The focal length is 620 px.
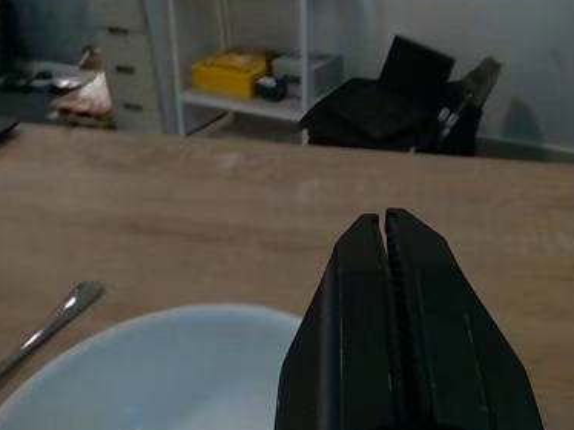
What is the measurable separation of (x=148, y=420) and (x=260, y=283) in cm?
12.4

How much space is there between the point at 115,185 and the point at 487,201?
0.292m

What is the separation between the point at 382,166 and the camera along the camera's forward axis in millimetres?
511

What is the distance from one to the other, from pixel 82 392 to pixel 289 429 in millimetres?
228

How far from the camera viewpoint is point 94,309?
386mm

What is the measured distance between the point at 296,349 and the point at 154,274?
34.1 cm

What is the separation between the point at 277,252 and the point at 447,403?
1.154ft

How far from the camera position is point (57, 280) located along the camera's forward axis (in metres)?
0.415

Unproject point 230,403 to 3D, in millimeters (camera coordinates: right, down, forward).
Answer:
(-24, 82, 291)

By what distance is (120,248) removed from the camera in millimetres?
441

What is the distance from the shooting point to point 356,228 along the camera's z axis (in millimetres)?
96

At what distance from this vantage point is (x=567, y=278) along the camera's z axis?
37.1 centimetres

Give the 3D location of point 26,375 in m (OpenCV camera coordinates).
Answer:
(-0.134, 0.082, 0.344)

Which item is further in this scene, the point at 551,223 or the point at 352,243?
the point at 551,223

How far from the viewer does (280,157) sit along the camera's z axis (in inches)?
21.24

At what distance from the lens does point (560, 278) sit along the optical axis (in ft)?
1.220

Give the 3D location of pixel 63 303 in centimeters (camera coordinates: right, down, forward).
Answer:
(-13.2, 5.1, 39.0)

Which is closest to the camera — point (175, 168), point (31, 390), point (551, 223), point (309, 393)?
point (309, 393)

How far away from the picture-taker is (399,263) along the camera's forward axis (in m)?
0.088

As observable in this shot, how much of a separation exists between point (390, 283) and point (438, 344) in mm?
13

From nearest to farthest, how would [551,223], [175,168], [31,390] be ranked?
[31,390] < [551,223] < [175,168]

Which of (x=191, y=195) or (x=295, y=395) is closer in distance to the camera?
(x=295, y=395)

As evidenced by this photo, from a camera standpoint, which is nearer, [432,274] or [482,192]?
[432,274]
